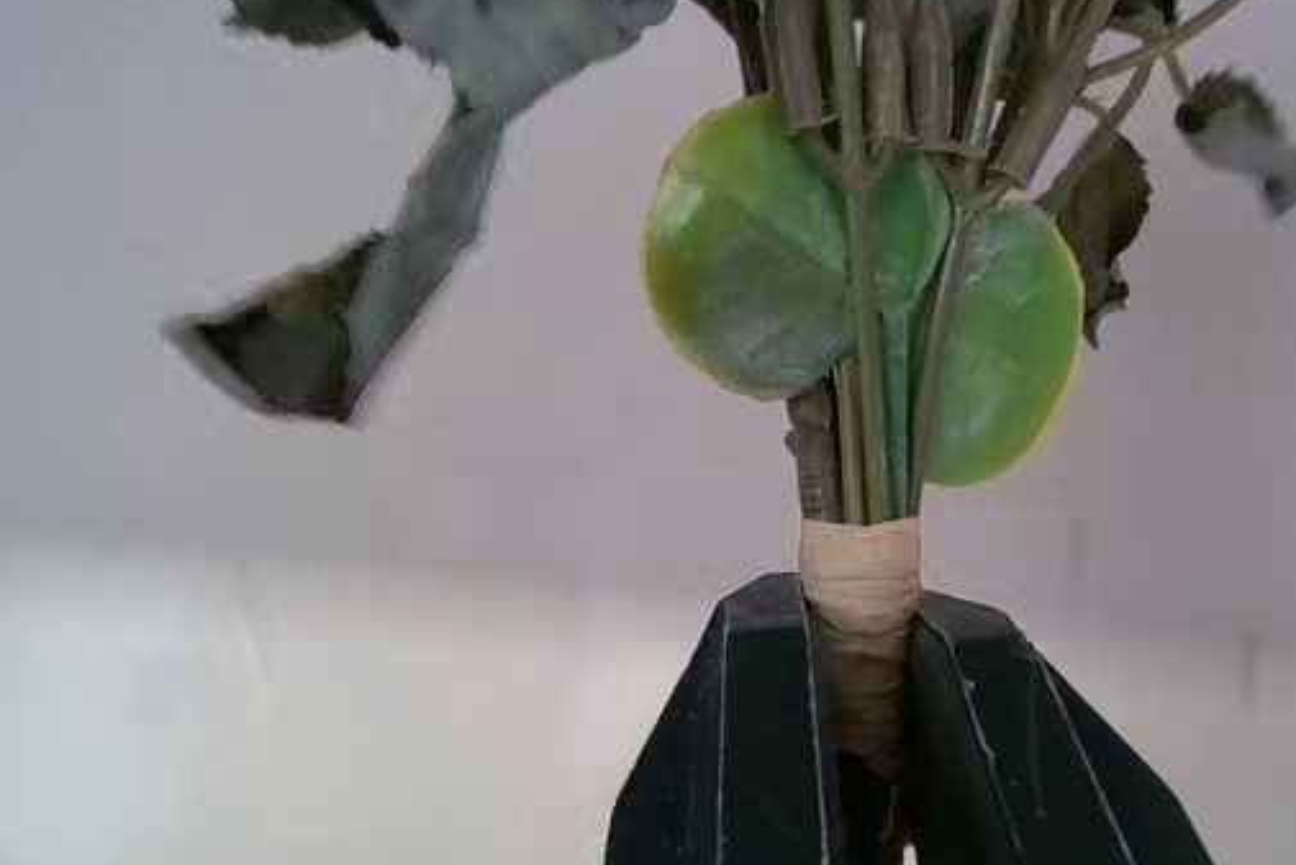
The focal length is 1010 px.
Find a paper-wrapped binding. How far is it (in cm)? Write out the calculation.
Position in the image: (863, 571)
Opposite edges: (859, 527), (859, 755)
Size in pixels = 755 − 527 = 228 px
Physical size ≈ 2.0 cm
Distance = focal length × physical size / size in pixels = 1010 × 2.0 / 228 = 8.9 cm
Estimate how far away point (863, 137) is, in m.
0.09
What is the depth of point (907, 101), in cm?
8.7
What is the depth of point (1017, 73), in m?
0.09
